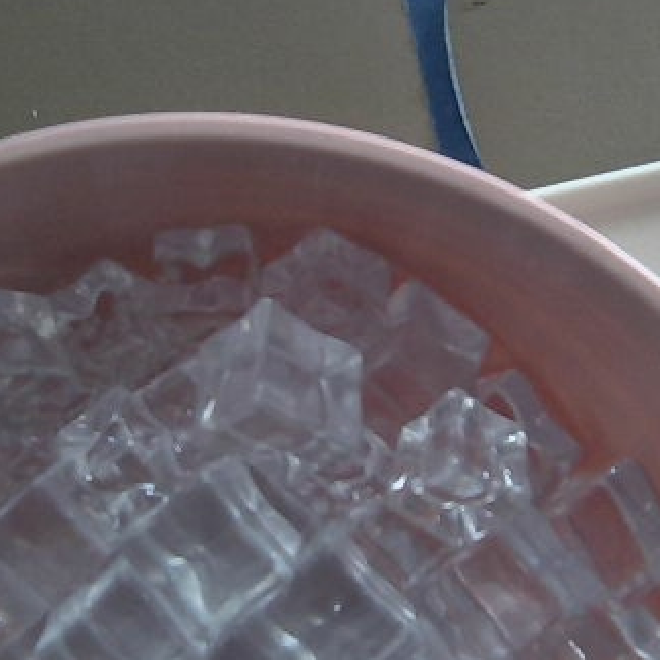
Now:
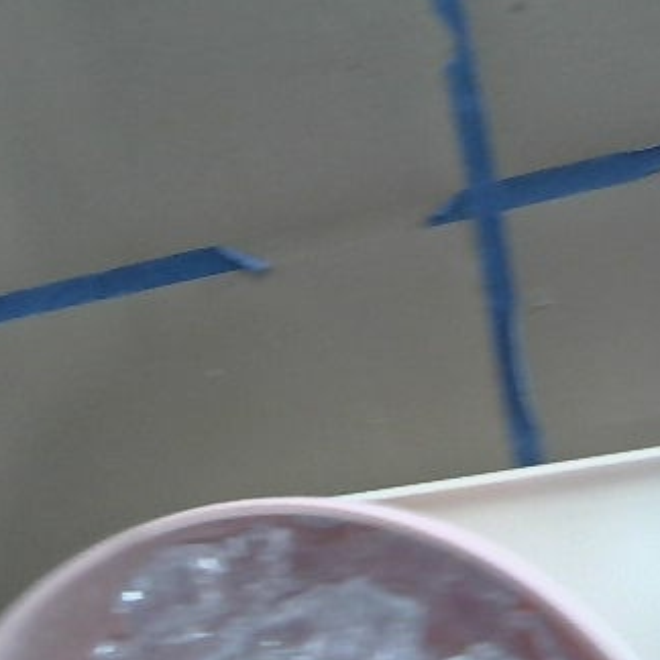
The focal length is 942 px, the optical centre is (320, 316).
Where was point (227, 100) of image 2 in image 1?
out of view
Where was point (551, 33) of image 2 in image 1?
out of view
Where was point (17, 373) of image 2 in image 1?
out of view
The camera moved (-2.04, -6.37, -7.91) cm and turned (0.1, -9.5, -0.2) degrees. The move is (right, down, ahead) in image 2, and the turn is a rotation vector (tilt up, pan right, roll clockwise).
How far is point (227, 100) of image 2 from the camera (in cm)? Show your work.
Match in image 1: out of view, so can't triangulate
Depth by eye ≈ 32.1 cm
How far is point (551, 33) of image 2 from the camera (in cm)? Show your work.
Match in image 1: out of view, so can't triangulate
Depth by eye ≈ 29.9 cm
